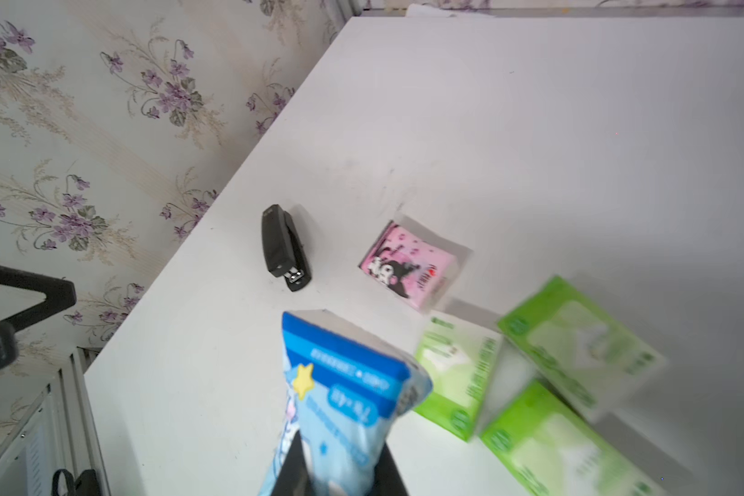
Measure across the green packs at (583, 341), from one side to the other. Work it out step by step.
Real size: about 5.2 cm
Edges: (546, 378), (610, 316)
Apparent size = sqrt((610 - 546)^2 + (378 - 316)^2) = 89 px
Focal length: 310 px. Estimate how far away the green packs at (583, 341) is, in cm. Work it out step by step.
Distance = focal length * real size / apparent size = 310 * 5.2 / 89 = 18.1 cm
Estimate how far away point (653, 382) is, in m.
0.188
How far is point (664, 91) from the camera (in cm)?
25.0
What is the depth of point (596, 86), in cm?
27.7
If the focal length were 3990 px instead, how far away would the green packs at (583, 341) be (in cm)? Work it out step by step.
Distance = focal length * real size / apparent size = 3990 * 5.2 / 89 = 233.1 cm
